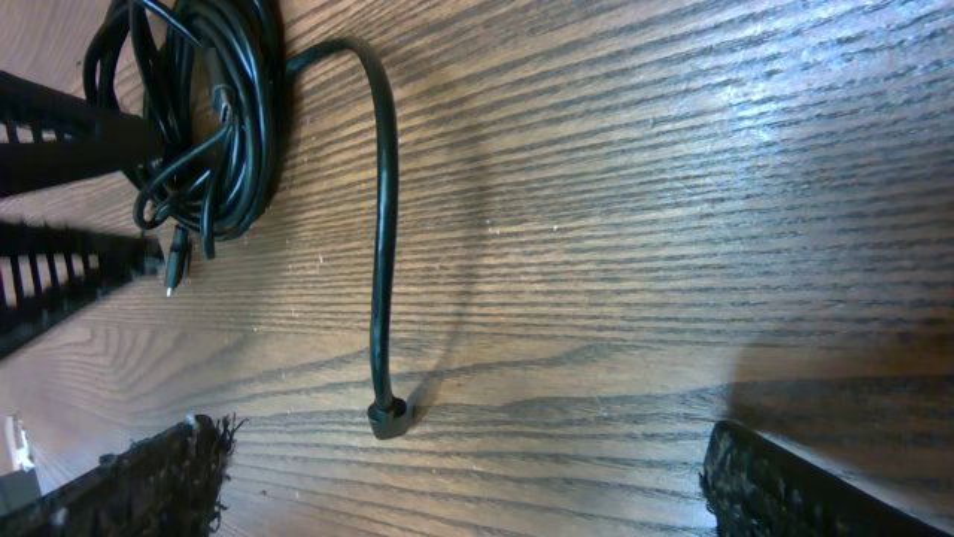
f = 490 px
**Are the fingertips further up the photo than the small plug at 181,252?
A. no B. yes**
A

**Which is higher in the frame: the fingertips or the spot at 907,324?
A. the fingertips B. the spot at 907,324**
B

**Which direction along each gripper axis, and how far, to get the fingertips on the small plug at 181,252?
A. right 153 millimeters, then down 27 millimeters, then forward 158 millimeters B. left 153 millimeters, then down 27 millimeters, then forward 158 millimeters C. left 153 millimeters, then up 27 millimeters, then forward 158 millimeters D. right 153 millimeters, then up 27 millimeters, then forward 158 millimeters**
B

